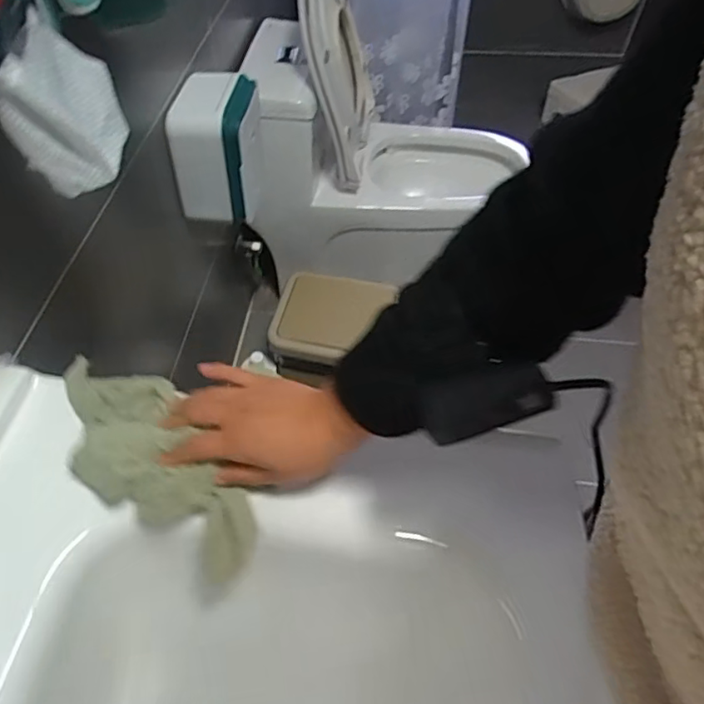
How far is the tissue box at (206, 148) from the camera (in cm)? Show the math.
Endpoints: (214, 72), (214, 223)
Actual size ≈ 24.9 cm
Apparent size = 223 - 72 = 151 px
Focal length ≈ 590 px
Depth = focal length * actual size / apparent size = 590 * 24.9 / 151 = 97.3 cm
